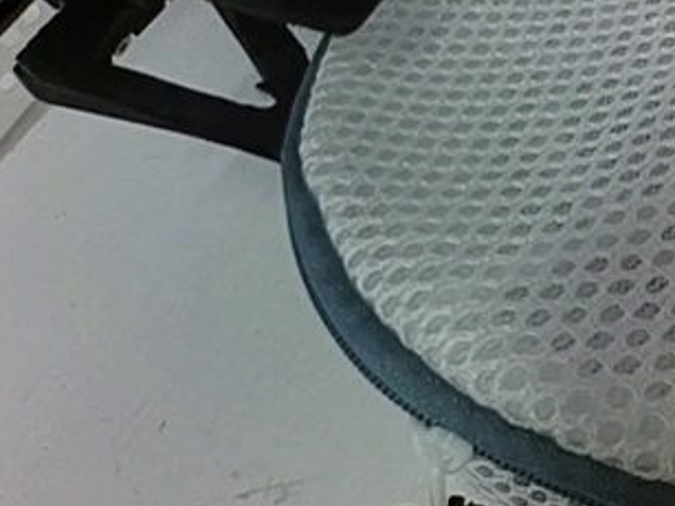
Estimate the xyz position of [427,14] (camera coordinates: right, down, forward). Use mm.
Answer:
(15, -40, 123)

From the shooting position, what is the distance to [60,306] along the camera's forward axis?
288mm

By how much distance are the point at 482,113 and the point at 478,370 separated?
0.042 metres

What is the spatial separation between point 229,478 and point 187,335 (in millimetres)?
55

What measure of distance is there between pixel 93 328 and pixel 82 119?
108 mm

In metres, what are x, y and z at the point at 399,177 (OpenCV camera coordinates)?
(0.008, -0.010, 0.103)

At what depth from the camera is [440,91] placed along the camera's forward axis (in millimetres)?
112

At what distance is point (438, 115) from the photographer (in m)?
0.110

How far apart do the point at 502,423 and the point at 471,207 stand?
0.030 metres

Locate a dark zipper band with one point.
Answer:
(410, 368)

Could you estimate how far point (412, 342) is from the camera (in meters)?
0.090

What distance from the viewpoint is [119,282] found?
0.285 m

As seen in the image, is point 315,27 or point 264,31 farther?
point 264,31

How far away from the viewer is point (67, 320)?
285mm

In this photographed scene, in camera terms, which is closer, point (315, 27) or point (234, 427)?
point (315, 27)

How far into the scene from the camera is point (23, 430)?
0.877ft

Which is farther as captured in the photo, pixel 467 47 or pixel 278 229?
pixel 278 229

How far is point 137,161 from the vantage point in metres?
0.311
